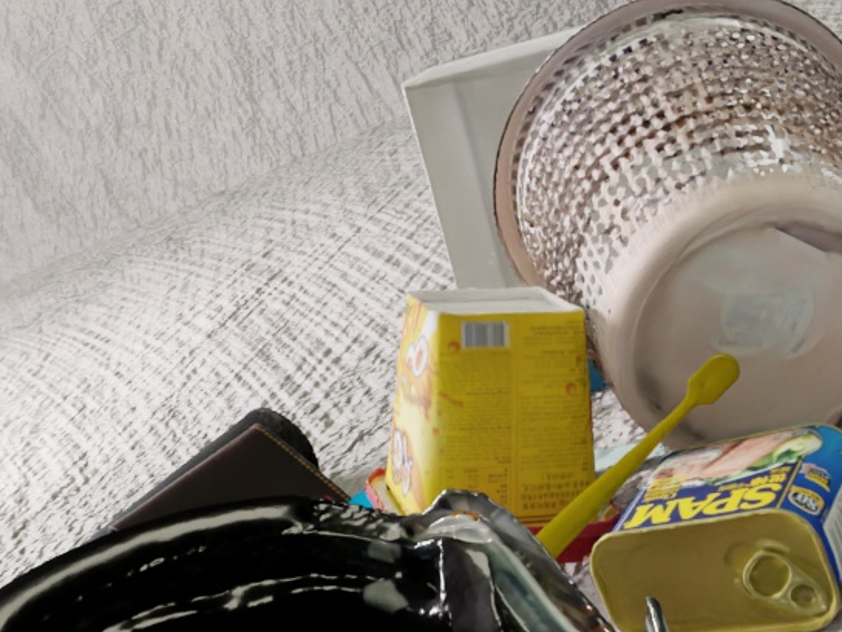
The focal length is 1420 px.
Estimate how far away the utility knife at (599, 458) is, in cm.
81.5
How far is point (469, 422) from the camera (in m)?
0.651
